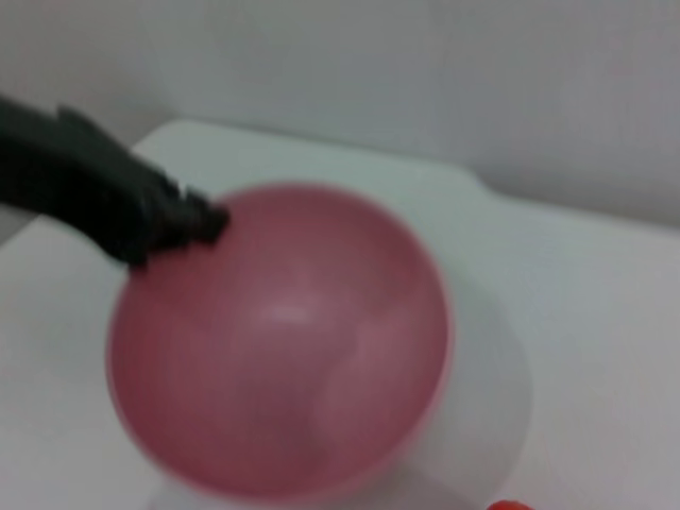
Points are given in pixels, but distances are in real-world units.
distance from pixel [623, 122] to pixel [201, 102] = 42.9 centimetres.
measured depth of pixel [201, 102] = 66.4 centimetres.
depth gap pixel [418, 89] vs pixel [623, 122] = 8.7 centimetres.
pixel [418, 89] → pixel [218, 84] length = 24.0 centimetres.
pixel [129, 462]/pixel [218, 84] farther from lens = Pixel [218, 84].
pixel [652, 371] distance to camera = 34.6 centimetres.
